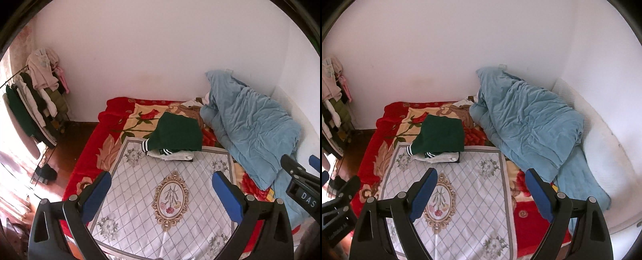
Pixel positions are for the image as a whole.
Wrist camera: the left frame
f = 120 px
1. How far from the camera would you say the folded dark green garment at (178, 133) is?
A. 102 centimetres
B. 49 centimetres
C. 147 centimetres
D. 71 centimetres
D
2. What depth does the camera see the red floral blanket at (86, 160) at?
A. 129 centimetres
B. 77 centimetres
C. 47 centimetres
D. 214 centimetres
B
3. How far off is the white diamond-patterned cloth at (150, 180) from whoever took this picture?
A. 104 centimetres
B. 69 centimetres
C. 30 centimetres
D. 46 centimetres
B
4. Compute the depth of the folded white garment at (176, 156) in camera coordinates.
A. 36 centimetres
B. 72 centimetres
B
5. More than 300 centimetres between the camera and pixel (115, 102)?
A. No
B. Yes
A
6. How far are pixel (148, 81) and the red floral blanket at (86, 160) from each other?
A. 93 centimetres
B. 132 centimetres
A
